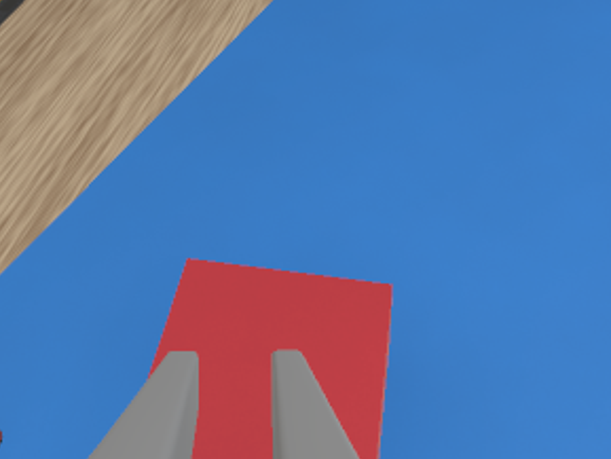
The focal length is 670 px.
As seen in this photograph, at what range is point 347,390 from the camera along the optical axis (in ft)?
0.476

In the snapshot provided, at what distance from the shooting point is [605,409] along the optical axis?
0.171m

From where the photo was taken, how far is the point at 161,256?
202 mm

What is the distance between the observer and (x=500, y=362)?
0.178 meters

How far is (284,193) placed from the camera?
21.2 centimetres

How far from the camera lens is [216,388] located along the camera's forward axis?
0.482 ft

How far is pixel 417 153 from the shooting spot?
218 mm
